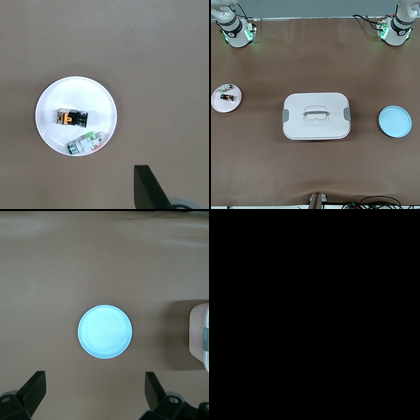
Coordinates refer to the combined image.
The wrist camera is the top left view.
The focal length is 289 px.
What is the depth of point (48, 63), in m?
0.658
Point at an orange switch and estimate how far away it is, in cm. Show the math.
Position in the image: (73, 117)
Edges: (56, 115), (87, 120)
Size in pixels = √((87 − 56)² + (120 − 115)²) = 31 px
True size ≈ 6.9 cm
Distance from the camera = focal length × true size / size in pixels = 289 × 6.9 / 31 = 64.3 cm
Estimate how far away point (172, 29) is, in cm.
64.2
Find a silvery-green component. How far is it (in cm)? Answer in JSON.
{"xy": [86, 143], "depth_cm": 64.2}
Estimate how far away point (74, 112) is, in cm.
64.3
